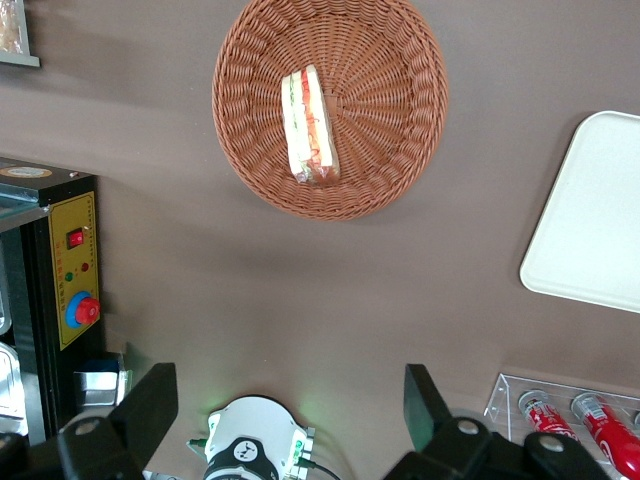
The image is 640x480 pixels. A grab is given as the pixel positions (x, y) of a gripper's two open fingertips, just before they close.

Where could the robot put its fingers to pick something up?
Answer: [[282, 144], [331, 122]]

